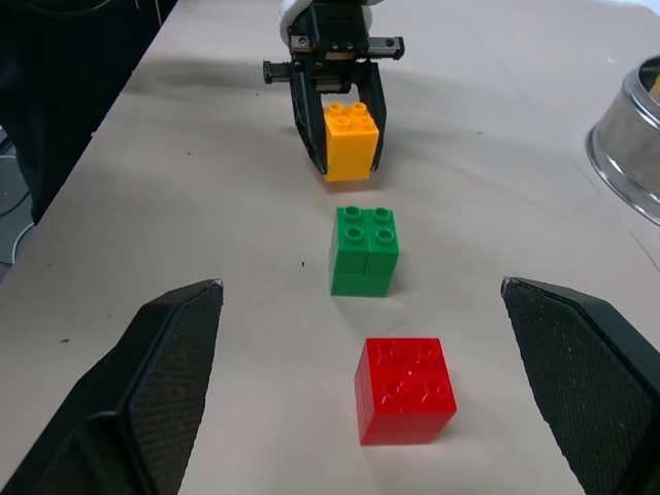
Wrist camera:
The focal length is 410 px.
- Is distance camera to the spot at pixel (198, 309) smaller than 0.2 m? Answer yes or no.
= Yes
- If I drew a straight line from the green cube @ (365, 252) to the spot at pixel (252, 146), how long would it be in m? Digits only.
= 0.146
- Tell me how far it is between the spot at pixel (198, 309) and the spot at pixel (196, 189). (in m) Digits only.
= 0.197
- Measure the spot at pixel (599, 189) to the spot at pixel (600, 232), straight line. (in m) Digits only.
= 0.055
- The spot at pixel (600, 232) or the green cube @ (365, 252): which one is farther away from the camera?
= spot at pixel (600, 232)
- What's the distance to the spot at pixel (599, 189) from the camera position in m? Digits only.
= 0.313
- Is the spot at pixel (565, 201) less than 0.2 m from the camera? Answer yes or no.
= No
